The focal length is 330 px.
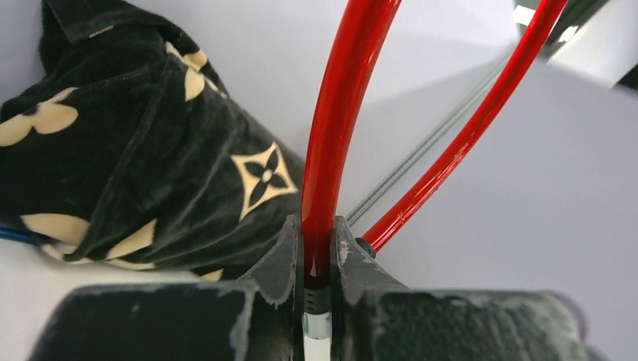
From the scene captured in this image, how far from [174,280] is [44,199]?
22.5 cm

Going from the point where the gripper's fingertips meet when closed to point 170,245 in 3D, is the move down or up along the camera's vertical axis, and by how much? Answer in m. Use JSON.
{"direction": "down", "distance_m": 0.075}

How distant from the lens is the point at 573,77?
896 mm

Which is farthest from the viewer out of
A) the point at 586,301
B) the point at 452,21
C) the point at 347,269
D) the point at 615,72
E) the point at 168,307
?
the point at 615,72

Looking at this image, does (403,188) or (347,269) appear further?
(403,188)

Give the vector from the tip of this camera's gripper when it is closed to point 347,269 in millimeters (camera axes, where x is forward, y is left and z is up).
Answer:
(-62, -8, -5)

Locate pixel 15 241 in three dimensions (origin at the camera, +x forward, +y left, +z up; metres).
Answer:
(0.391, 0.374, -0.073)

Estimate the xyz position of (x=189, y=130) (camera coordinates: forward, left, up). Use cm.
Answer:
(45.9, 19.1, 7.3)

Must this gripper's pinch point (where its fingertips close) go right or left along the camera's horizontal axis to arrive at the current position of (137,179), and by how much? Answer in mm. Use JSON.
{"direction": "left", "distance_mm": 240}

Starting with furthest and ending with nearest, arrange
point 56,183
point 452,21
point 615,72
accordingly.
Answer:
point 615,72
point 452,21
point 56,183

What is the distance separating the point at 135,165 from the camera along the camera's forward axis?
16.28 inches

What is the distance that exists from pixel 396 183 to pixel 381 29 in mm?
1013

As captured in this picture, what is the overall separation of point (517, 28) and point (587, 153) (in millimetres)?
412

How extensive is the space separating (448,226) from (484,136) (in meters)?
0.29

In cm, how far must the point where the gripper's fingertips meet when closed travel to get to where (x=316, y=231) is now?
3.1

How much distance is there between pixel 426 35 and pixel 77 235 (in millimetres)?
815

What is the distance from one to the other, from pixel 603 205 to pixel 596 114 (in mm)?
247

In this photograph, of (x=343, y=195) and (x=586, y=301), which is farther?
(x=343, y=195)

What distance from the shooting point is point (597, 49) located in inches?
57.08

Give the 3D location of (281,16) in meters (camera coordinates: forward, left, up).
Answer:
(0.608, 0.081, 0.310)

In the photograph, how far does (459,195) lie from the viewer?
0.95 m

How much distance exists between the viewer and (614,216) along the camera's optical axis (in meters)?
0.74

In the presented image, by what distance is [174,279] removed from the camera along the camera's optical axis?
1.752ft

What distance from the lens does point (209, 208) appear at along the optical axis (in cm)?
49.4

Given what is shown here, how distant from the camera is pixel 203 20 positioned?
545mm

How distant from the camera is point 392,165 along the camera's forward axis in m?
1.06

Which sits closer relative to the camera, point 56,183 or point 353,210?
point 56,183
